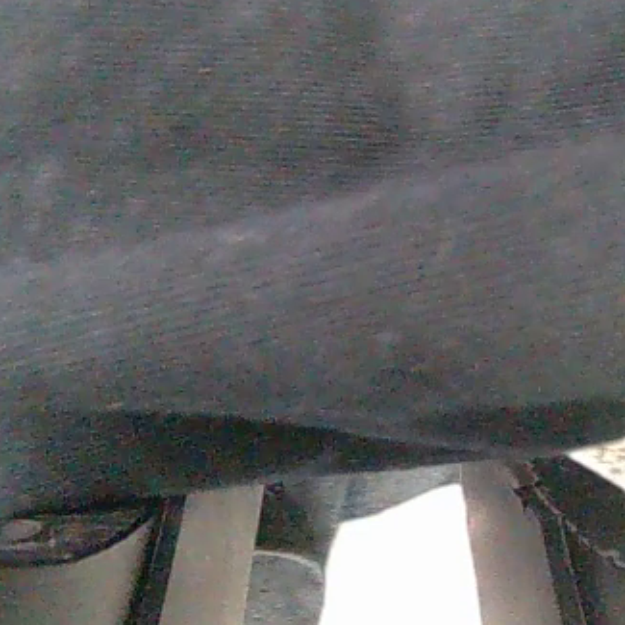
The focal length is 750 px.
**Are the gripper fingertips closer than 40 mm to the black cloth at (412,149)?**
no

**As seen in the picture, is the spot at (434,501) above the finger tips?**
no

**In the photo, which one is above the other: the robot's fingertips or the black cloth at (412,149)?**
the black cloth at (412,149)

